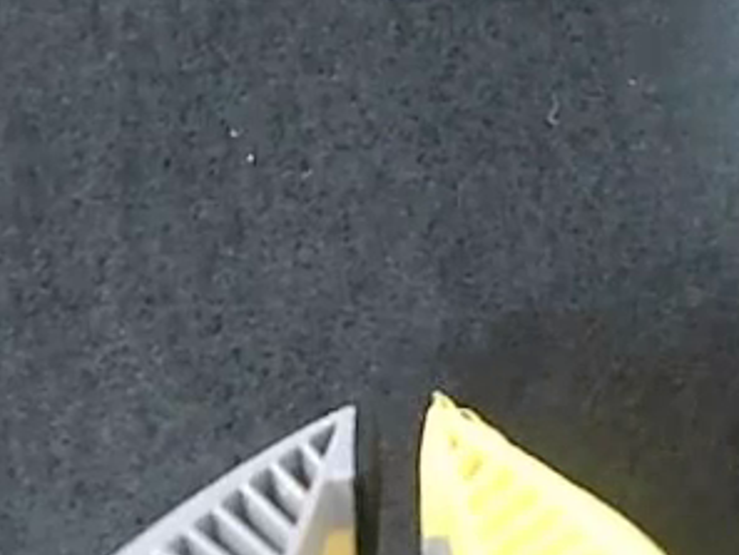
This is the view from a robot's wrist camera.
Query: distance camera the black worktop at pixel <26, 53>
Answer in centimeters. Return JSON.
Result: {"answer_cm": 15.9}
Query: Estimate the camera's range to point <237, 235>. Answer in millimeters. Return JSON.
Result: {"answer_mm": 149}
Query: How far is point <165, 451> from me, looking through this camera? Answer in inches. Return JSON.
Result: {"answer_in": 5.8}
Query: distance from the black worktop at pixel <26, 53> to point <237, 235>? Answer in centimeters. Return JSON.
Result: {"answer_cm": 4.0}
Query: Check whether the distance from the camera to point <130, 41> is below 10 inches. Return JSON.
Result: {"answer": true}
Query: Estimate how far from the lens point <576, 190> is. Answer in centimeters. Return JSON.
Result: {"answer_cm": 14.0}
